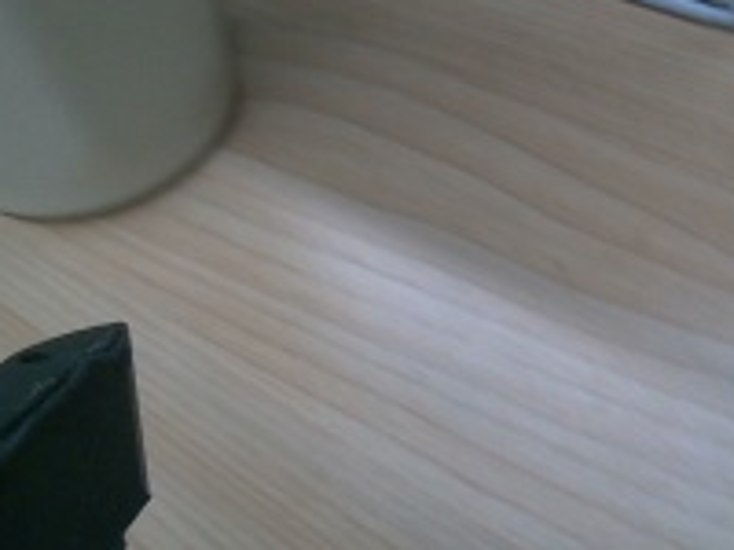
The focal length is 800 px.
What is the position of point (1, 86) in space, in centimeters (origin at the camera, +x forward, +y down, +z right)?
(14.8, -3.3, -6.4)

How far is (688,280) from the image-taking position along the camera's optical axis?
0.155 meters

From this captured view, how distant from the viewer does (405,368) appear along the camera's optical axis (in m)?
0.152

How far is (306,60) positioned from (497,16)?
5.0 cm

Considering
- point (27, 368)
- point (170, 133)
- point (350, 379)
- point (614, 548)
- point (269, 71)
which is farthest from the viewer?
point (269, 71)

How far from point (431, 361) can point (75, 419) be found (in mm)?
88

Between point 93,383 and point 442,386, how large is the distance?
0.083 m

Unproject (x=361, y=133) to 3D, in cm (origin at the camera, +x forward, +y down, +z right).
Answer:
(18.7, -3.3, -0.1)

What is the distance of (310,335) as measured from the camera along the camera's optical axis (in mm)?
159

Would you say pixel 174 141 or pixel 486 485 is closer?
pixel 486 485

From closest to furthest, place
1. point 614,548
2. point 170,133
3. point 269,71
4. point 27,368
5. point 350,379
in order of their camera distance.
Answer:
1. point 27,368
2. point 614,548
3. point 350,379
4. point 170,133
5. point 269,71

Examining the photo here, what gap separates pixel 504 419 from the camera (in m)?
0.144

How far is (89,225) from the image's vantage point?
18.1 centimetres

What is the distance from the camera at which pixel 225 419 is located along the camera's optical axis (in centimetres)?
15.1

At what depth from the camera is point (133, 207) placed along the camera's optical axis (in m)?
0.183

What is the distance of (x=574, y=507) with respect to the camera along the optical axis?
133 mm

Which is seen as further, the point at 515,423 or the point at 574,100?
the point at 574,100

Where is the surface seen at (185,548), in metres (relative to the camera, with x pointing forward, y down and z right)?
(0.138, 0.047, -0.030)

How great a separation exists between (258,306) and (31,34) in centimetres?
6.3

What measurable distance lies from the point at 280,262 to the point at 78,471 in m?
0.097

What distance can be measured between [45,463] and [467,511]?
0.083 m

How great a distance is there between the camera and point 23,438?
0.219 feet

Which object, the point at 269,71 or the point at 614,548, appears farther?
the point at 269,71
